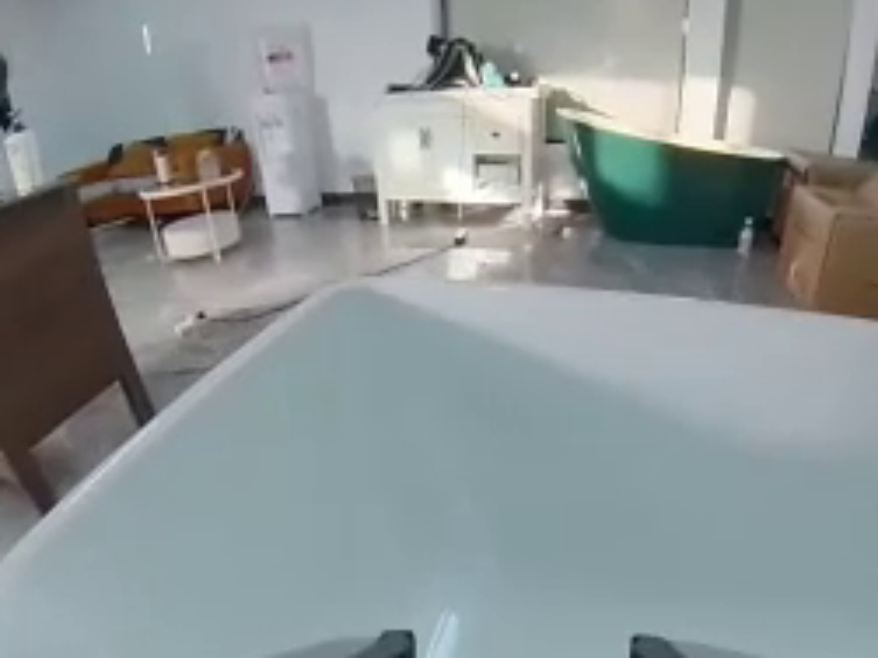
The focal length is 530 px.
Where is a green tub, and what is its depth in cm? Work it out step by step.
Location: (655, 187)
Endpoints: (651, 238), (672, 138)
Apparent size = sqrt((672 - 651)^2 + (238 - 138)^2) = 102 px
Real size ≈ 55.1 cm
Distance = focal length * real size / apparent size = 530 * 55.1 / 102 = 286.3 cm
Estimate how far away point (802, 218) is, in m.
2.124
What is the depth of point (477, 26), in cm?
304.3
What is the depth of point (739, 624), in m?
0.803
